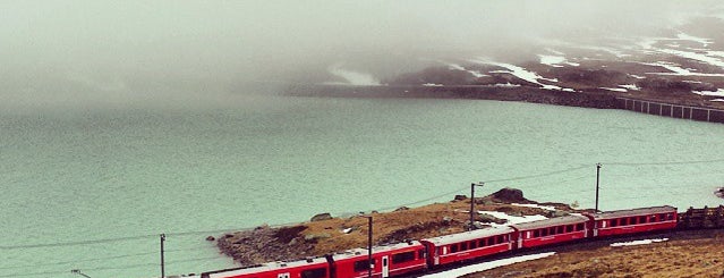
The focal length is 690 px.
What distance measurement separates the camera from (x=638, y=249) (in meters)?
53.6

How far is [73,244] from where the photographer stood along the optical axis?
249 ft

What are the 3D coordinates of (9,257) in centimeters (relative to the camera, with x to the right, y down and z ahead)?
(-3633, 1215, 7156)

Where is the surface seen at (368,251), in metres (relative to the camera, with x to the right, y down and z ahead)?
(0.44, 7.30, 45.16)

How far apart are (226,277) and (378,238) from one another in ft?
81.5

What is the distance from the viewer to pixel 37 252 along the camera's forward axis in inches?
2862

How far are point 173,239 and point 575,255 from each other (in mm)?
45394

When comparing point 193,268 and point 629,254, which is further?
point 193,268

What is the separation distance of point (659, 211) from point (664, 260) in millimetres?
16256

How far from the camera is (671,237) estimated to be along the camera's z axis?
193ft

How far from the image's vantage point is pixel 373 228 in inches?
2667

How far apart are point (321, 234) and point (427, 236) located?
40.4 feet

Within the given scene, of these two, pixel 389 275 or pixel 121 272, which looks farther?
pixel 121 272

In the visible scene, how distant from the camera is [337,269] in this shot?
44.1 metres

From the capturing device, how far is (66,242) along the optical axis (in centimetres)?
7675

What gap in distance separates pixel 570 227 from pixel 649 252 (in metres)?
7.75

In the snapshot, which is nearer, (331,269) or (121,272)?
(331,269)

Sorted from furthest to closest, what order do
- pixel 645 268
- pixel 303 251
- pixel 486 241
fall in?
pixel 303 251 > pixel 486 241 > pixel 645 268

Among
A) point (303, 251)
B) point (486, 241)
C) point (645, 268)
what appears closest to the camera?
point (645, 268)

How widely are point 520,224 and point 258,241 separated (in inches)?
1136

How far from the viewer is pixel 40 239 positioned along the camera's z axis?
77438 mm

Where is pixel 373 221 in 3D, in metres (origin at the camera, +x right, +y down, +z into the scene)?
(1.16, 8.45, 70.94)

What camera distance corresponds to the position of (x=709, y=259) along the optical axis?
43875mm
